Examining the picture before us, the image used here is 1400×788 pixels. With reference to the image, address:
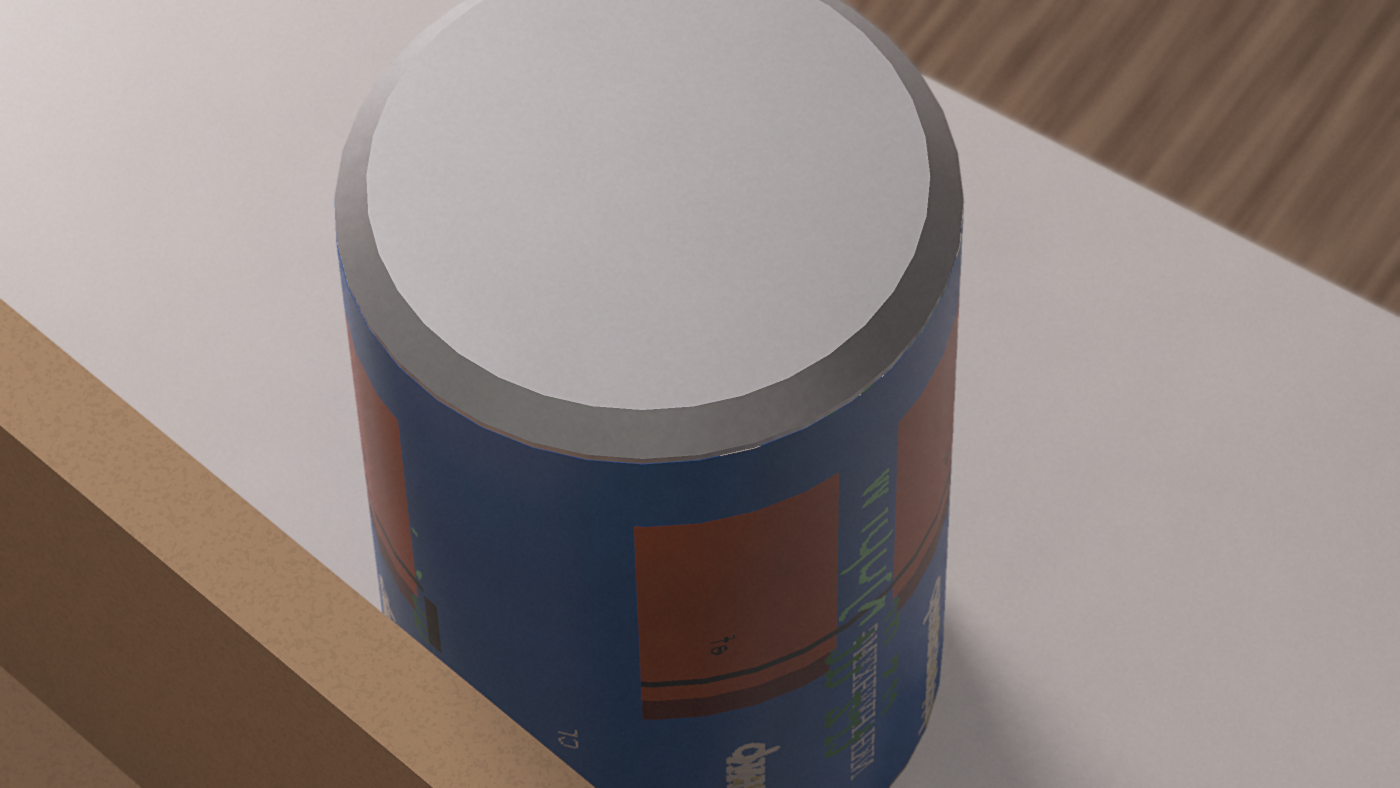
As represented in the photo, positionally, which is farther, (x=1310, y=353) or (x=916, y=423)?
(x=1310, y=353)

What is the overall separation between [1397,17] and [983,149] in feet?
2.662

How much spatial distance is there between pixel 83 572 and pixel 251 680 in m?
0.033

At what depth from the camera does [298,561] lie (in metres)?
0.618

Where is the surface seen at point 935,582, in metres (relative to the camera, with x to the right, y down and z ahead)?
(0.030, 0.024, 0.657)

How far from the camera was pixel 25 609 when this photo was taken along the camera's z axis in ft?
2.199

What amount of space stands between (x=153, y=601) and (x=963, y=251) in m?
0.154

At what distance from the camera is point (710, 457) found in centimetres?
59.0

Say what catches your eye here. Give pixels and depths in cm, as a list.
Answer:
- can (663, 379): 59.0 cm

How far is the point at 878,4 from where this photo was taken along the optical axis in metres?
1.540

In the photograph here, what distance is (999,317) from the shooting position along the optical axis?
0.728m

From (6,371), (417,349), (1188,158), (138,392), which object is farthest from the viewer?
(1188,158)

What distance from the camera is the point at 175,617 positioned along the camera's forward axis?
0.628 metres

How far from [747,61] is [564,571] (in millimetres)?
64

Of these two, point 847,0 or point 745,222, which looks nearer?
point 745,222

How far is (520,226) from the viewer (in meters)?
0.602

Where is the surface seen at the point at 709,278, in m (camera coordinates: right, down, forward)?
(0.001, -0.013, 0.597)

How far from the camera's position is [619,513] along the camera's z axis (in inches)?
23.55
